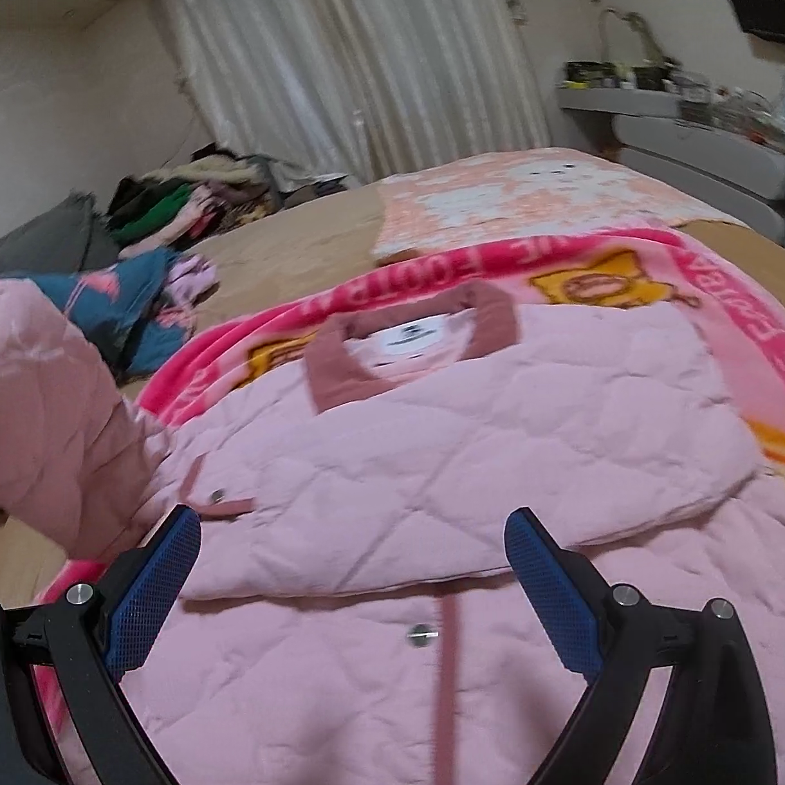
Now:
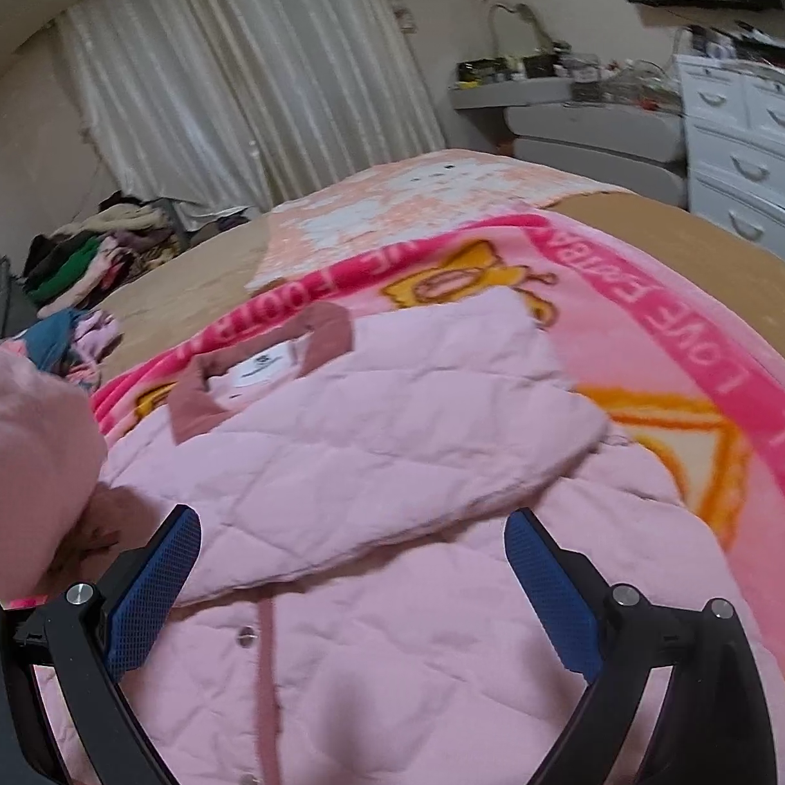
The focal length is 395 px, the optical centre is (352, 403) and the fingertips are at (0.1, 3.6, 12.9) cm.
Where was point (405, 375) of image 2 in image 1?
[599, 374]
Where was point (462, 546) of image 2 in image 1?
[648, 552]
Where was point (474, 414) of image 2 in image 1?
[668, 425]
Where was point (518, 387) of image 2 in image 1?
[701, 405]
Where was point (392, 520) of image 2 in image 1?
[603, 520]
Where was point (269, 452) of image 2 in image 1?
[458, 432]
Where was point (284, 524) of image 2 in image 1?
[491, 513]
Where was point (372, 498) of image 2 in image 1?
[580, 496]
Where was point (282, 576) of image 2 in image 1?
[483, 571]
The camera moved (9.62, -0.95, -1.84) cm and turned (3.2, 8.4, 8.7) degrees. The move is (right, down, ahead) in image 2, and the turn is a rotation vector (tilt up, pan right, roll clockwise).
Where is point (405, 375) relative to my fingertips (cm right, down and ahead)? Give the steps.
In image 1: (599, 374)
Lens distortion: too large to triangulate
Depth by eye ≈ 28.3 cm
Right of the camera = (x - centre x) × depth / focal length = (405 - 352) × 28.3 / 395 = 3.8 cm
Down from the camera = (y - centre y) × depth / focal length = (375 - 403) × 28.3 / 395 = -2.0 cm
From the fingertips = (right, down, depth) - fingertips = (3.8, -2.0, 28.3) - (0.1, 3.6, 12.9) = (3.7, -5.6, 15.4) cm
Between the fingers? no
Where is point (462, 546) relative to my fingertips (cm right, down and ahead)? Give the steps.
In image 1: (648, 552)
Lens distortion: too large to triangulate
Depth by eye ≈ 20.4 cm
Right of the camera ≈ 6.2 cm
Down from the camera ≈ 8.0 cm
From the fingertips = (right, down, depth) - fingertips = (6.2, 8.0, 20.4) - (0.1, 3.6, 12.9) = (6.1, 4.4, 7.5) cm
Between the fingers? no
